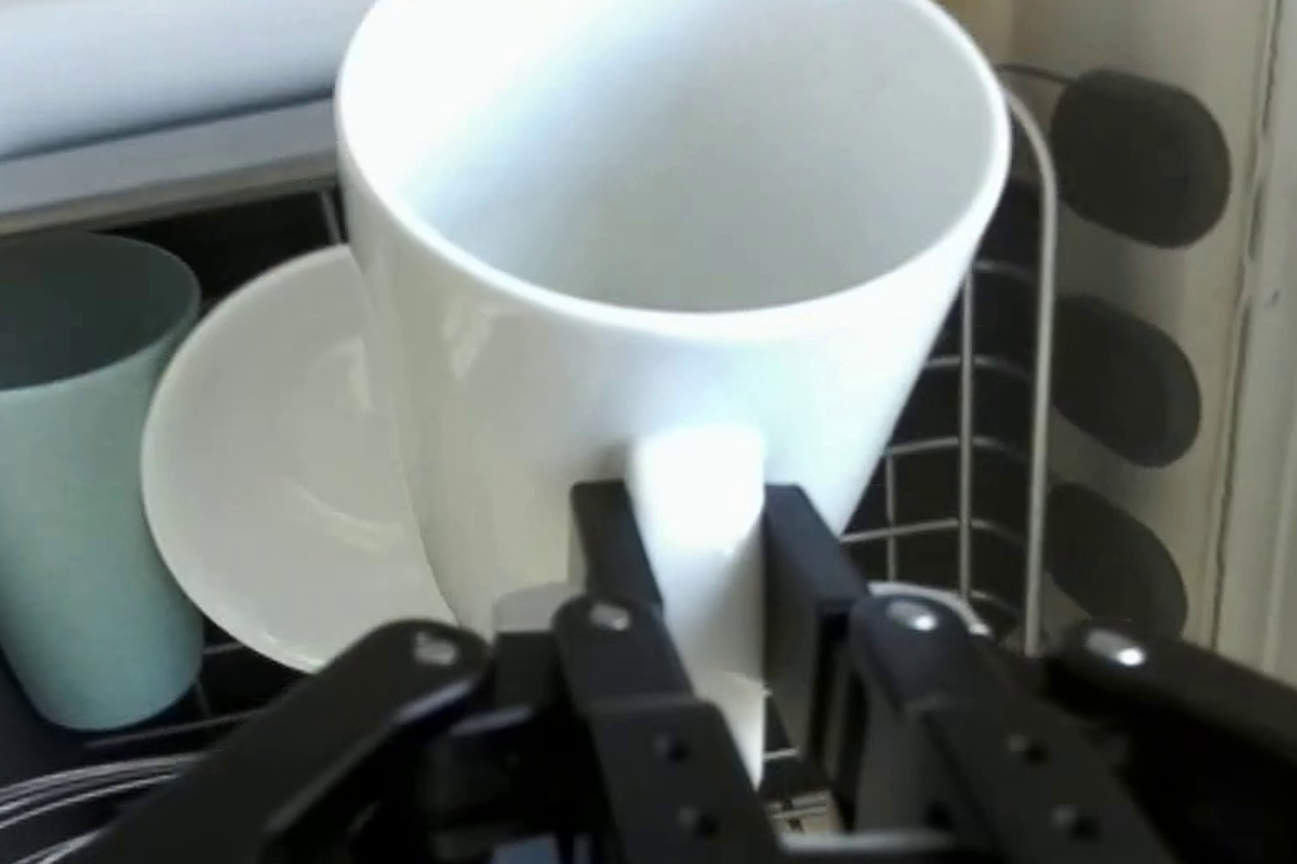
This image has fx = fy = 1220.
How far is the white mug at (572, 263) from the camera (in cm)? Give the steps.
Actual span: about 8.4 cm
Edge pixels: (340, 166), (903, 403)
Apparent span = sqrt((903 - 340)^2 + (403 - 166)^2) = 611 px
Depth = focal length * actual span / apparent span = 1220 * 8.4 / 611 = 16.8 cm
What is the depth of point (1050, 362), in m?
0.344
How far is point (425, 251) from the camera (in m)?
0.153
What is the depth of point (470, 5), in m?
0.190
